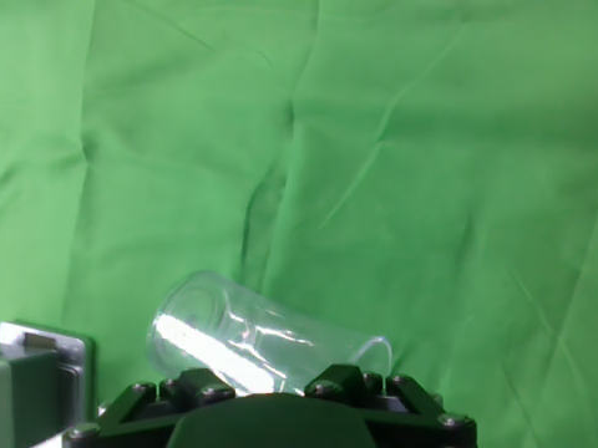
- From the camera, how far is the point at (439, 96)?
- 315mm.
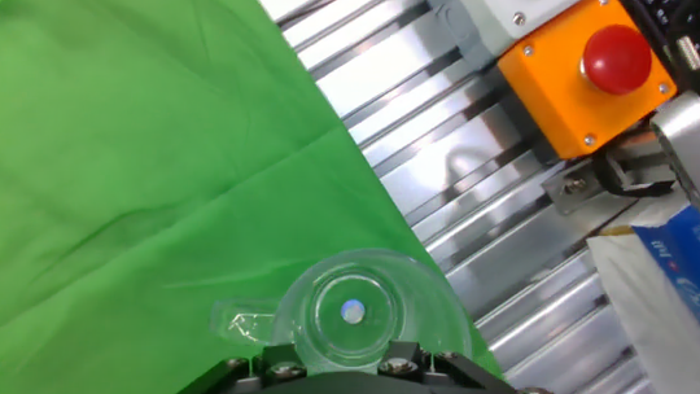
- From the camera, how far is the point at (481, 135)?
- 406mm.
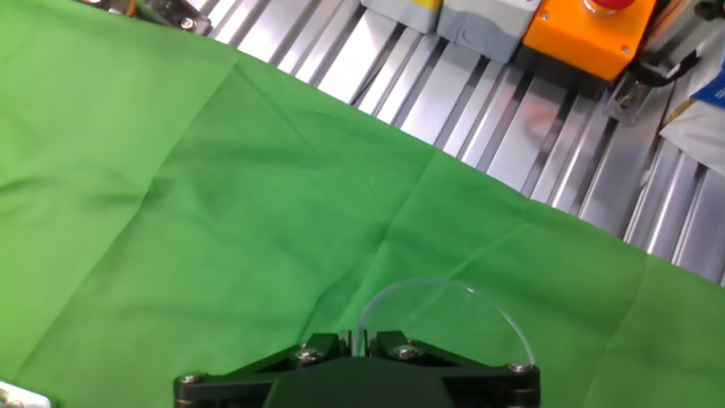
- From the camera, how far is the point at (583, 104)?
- 437mm.
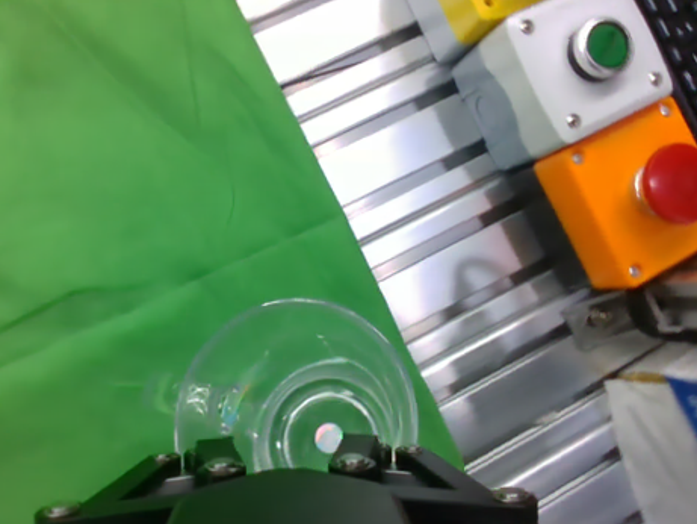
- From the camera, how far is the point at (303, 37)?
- 394mm.
